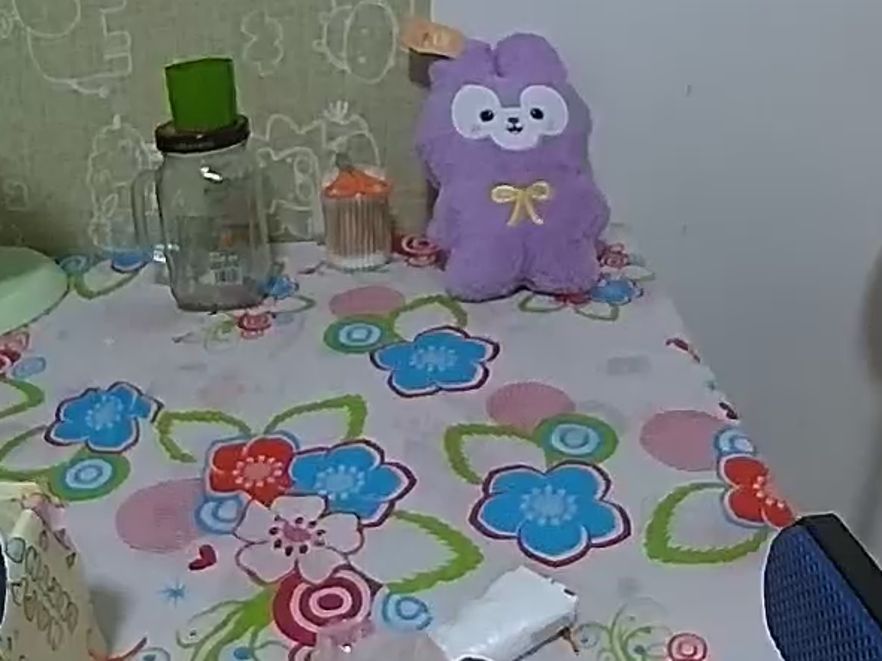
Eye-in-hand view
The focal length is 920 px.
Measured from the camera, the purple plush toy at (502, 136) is 69.7 cm away.
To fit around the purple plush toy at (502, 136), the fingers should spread 12.2 cm.
